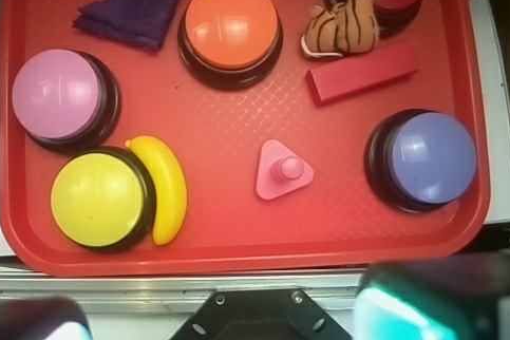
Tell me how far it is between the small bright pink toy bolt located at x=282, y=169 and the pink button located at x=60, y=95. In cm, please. 17.6 cm
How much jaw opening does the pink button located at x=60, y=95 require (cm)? 7.4 cm
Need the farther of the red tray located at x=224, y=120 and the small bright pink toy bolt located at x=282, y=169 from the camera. the red tray
